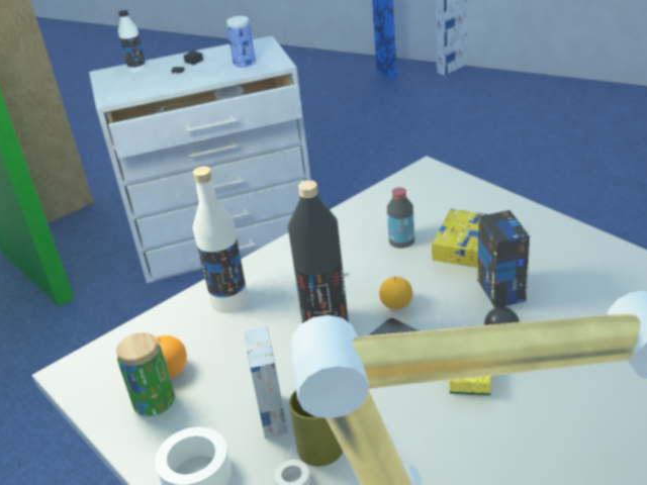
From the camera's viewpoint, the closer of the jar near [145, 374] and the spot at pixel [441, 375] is the spot at pixel [441, 375].
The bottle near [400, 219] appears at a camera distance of 1.67 m.
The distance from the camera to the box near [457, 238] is 1.65 m.
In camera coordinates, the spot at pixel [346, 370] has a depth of 0.86 m.
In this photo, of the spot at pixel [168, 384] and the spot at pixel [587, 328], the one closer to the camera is the spot at pixel [587, 328].
